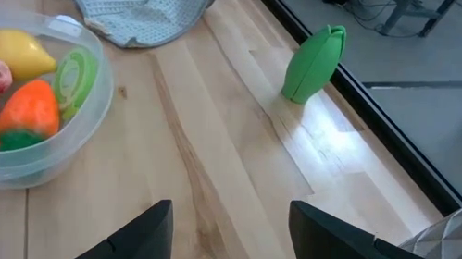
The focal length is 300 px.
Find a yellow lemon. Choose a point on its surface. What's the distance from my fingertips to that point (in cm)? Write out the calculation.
Where the fingertips would meet: at (240, 213), depth ≈ 10.9 cm
Yellow lemon: at (9, 45), depth ≈ 25.2 cm
Ahead = object depth - fingertip depth = 25.2 - 10.9 = 14.3 cm
Right of the fingertips ≈ -17.9 cm
Down from the fingertips ≈ -11.6 cm
Straight-line distance = √(ahead² + right² + down²) = √(14.3² + (-17.9)² + (-11.6)²) = 25.7 cm
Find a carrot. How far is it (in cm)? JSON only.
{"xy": [30, 113], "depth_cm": 20.9}
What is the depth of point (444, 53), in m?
3.101
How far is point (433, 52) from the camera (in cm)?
304.7
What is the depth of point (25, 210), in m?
0.212
